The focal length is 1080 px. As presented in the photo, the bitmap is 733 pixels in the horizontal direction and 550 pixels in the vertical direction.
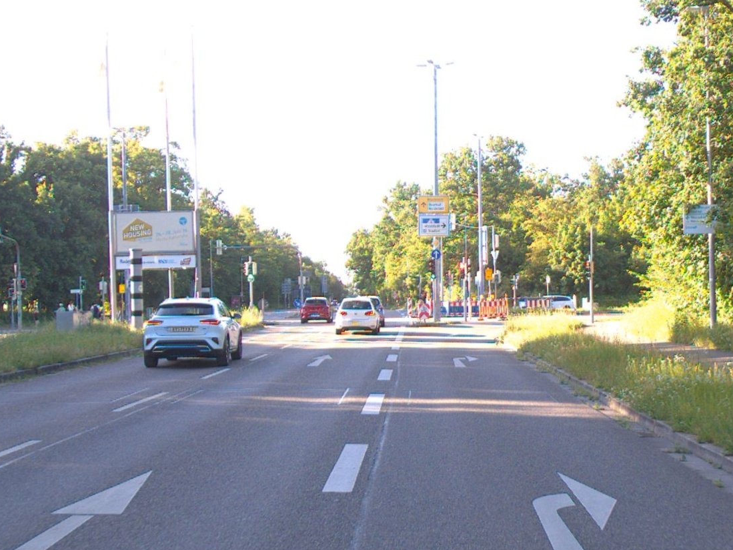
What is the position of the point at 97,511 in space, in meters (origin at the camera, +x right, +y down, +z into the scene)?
(-2.00, 1.68, 8.21)

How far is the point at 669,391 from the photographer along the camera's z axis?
1332cm

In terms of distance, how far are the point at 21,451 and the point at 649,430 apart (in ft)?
23.7

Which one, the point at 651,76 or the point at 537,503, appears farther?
the point at 651,76

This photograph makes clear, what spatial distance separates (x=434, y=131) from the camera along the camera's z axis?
6298 centimetres

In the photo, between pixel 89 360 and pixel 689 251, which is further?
pixel 689 251

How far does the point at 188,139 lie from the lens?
42.6m

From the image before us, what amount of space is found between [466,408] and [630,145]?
1941cm

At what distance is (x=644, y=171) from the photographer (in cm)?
3245

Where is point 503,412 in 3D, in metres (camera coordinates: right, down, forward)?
(1.92, 1.84, 15.01)

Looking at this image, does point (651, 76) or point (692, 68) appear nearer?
point (692, 68)

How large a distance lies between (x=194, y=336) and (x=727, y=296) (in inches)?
684

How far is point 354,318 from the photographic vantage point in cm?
4488

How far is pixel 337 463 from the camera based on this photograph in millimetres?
10528

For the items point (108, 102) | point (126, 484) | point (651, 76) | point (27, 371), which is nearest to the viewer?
point (126, 484)

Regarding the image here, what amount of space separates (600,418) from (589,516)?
663 centimetres

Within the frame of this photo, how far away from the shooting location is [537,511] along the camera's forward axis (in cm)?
796

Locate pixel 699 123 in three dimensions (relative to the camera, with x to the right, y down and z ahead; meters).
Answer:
(8.63, -3.76, 27.34)

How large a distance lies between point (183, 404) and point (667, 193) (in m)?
19.9

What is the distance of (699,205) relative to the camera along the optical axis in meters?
28.3

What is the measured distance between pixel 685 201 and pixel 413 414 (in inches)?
632

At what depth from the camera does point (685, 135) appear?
2835 centimetres

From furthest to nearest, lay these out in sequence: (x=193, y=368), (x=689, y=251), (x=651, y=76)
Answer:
(x=651, y=76), (x=689, y=251), (x=193, y=368)
